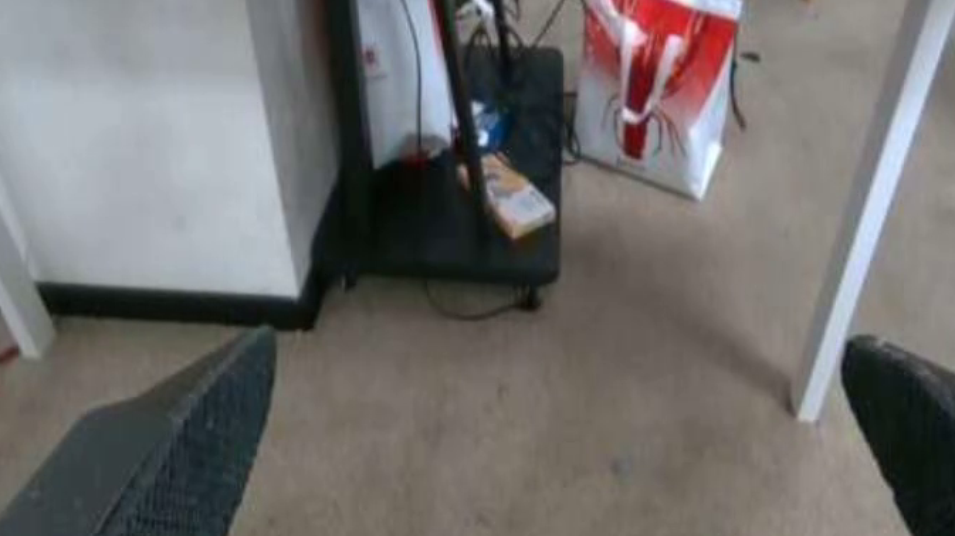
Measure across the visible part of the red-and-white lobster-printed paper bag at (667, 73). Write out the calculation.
Physical span ~ 28.7 cm
Edges: (582, 62), (728, 82)
Span in the image = sqrt((728 - 582)**2 + (82 - 62)**2) = 147 px
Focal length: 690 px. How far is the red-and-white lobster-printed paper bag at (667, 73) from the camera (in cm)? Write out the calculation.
Depth = focal length * physical span / span in the image = 690 * 28.7 / 147 = 134.7 cm
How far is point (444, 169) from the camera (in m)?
1.315
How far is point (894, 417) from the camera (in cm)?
10.7
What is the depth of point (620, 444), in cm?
101.4
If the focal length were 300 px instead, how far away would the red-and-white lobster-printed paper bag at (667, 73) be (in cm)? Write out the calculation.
Depth = focal length * physical span / span in the image = 300 * 28.7 / 147 = 58.6 cm
